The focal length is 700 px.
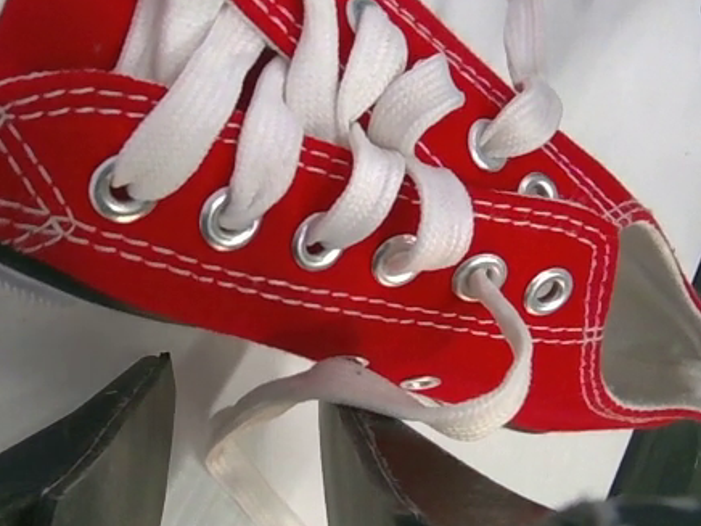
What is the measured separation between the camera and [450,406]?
0.390ft

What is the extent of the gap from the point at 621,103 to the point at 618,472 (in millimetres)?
155

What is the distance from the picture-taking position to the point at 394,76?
113 mm

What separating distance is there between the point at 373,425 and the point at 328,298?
2.2 cm

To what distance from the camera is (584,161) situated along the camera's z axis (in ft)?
0.454

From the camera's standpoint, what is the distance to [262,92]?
0.100 meters

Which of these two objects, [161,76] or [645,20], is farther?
[645,20]

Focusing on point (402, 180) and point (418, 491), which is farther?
point (402, 180)

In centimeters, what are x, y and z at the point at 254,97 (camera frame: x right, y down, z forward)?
(-1.4, -2.4, 10.0)

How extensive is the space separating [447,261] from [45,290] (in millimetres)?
76

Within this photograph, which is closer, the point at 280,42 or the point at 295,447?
the point at 280,42

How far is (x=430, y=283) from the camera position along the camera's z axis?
0.394 ft

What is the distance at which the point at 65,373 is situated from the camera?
0.133 meters

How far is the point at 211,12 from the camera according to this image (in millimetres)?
95

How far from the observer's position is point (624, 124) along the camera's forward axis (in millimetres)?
288

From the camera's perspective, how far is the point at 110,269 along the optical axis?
0.098 metres

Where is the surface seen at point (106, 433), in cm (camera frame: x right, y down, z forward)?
(-3.4, 2.4, 9.4)

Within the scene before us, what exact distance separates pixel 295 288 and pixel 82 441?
4.0 cm

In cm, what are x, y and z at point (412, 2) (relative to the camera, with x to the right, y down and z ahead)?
(1.0, -4.4, 12.1)

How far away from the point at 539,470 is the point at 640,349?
0.334 ft

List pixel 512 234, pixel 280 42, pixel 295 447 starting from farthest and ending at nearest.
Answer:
pixel 295 447
pixel 512 234
pixel 280 42

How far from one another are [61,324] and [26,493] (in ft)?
0.213

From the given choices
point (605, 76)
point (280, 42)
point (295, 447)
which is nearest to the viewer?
point (280, 42)
